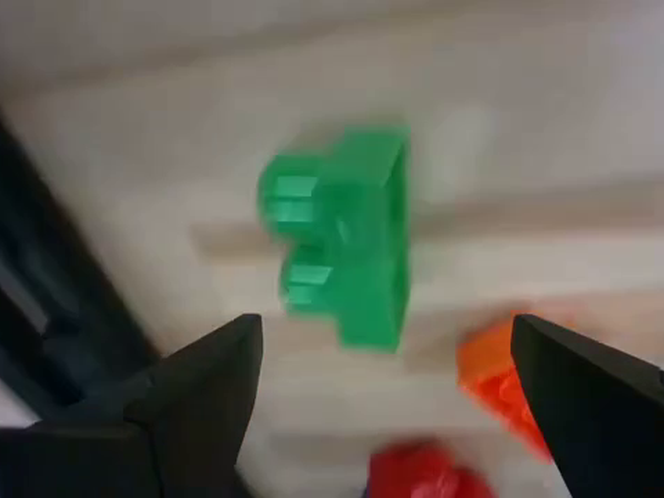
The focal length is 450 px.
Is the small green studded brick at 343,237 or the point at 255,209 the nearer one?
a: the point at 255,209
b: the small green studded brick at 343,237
b
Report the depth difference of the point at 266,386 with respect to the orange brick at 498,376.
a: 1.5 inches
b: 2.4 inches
b
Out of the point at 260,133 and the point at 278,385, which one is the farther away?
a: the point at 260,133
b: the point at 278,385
b
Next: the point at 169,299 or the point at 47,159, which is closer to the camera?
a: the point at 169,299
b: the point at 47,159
b
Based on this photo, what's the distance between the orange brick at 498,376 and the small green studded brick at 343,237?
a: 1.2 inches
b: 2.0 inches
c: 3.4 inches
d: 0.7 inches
c
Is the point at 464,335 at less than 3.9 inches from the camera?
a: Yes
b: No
b
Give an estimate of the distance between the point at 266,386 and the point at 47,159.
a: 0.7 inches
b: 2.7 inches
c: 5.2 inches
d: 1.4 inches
c
